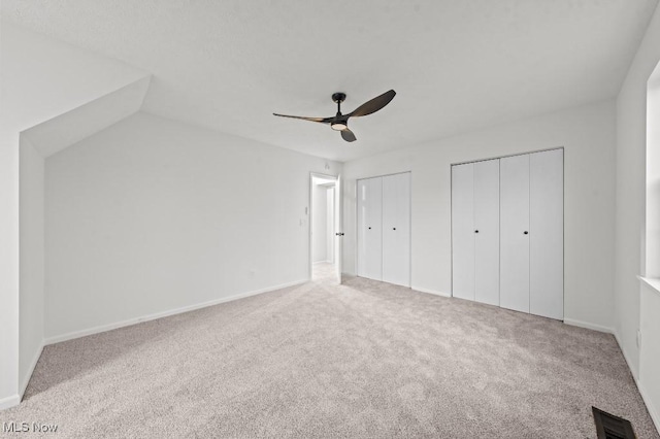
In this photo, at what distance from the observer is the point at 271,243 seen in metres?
4.31

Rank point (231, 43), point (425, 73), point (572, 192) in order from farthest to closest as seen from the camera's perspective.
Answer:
1. point (572, 192)
2. point (425, 73)
3. point (231, 43)

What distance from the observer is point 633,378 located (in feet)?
6.33

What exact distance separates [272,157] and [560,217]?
3883mm

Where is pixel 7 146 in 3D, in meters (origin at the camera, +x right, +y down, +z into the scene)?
(-1.98, -0.45, 1.65)

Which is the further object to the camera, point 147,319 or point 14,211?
point 147,319

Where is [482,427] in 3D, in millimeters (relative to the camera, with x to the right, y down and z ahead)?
(856, 1169, 1512)

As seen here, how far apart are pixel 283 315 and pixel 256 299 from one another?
794 millimetres

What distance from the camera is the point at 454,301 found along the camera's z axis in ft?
12.3

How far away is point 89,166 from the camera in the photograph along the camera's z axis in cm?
266

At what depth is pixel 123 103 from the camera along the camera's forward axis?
7.98ft

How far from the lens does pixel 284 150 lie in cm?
448

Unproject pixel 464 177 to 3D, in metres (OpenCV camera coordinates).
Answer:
(1.92, -0.60, 3.84)

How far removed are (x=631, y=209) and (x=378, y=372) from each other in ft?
7.72

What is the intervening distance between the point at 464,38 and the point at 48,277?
3.95 meters

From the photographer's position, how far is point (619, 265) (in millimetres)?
2523

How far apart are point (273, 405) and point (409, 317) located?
195cm

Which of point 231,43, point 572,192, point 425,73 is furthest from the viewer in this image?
point 572,192

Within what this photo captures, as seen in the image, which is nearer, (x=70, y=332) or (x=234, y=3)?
(x=234, y=3)

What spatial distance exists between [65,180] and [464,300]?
15.8 feet

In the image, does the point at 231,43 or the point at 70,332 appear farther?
the point at 70,332

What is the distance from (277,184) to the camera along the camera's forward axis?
173 inches

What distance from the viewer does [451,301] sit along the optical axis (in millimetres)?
3762
